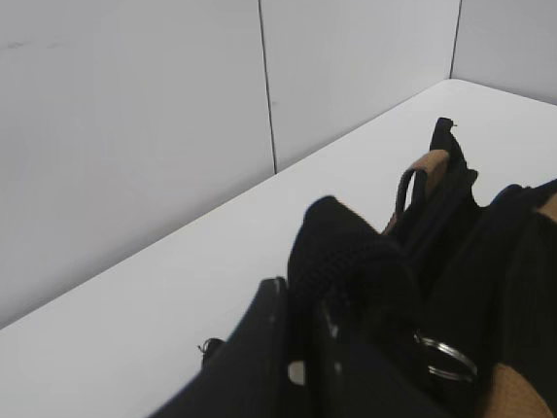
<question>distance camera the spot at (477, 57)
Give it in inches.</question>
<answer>28.7 inches</answer>
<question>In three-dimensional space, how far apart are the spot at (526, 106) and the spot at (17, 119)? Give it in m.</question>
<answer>0.634 metres</answer>
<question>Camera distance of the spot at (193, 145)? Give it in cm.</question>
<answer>50.5 centimetres</answer>
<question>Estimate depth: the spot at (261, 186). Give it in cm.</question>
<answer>57.9 centimetres</answer>
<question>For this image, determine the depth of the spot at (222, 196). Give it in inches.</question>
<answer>22.2 inches</answer>
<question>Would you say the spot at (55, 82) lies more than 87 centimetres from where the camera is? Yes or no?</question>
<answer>no</answer>
